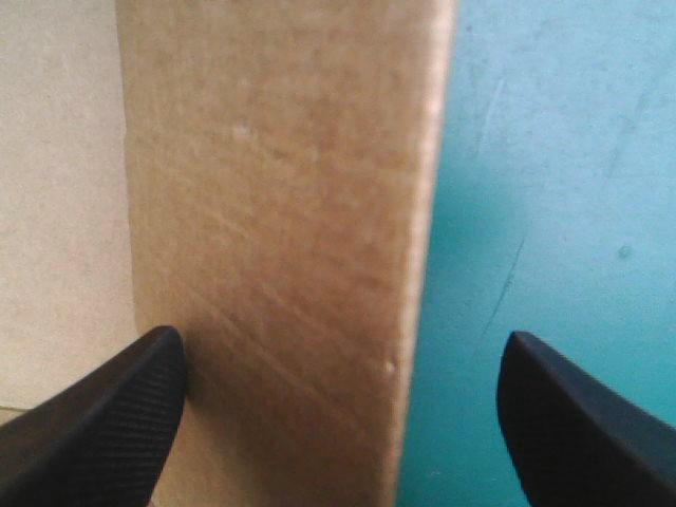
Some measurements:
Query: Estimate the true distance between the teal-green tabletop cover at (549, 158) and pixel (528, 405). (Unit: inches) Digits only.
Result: 3.4
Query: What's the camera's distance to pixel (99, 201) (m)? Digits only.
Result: 0.180
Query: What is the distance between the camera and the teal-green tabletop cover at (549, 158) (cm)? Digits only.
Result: 16.3
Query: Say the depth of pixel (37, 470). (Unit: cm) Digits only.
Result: 6.6
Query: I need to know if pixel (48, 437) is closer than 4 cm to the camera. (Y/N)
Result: N
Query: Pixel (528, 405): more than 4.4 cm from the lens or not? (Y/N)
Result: Y
